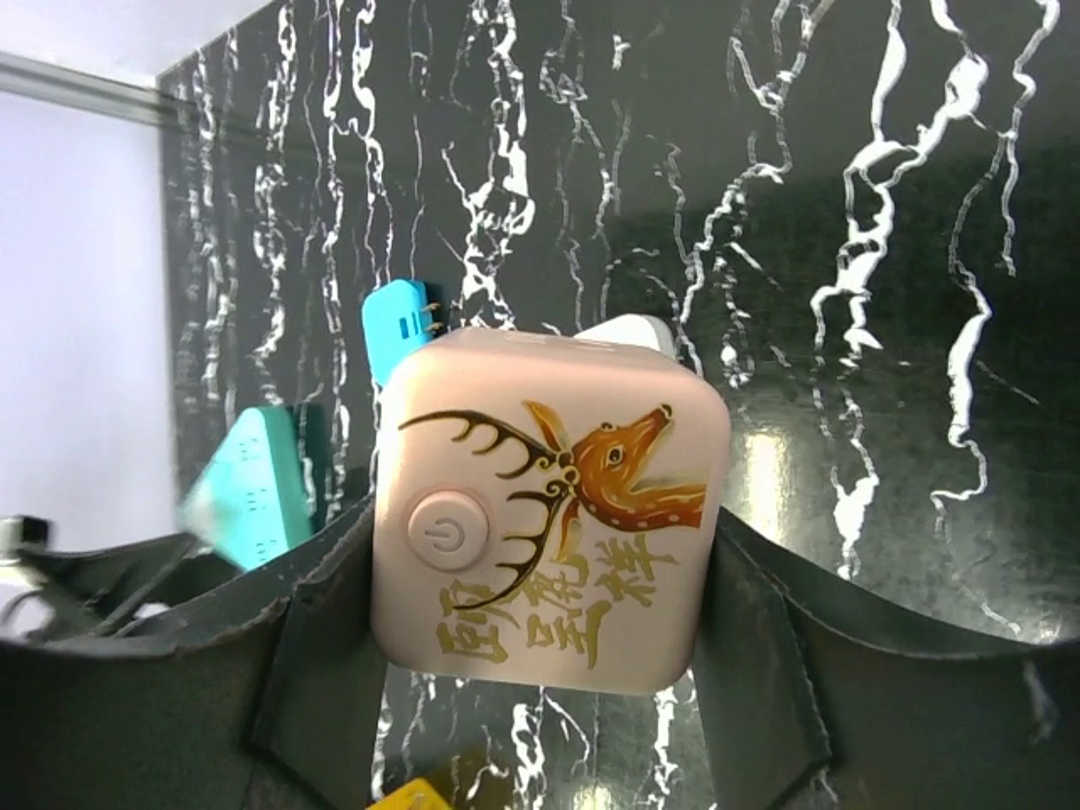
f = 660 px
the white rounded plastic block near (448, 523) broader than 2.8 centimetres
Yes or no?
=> no
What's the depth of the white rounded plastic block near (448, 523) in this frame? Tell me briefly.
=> About 10 centimetres.
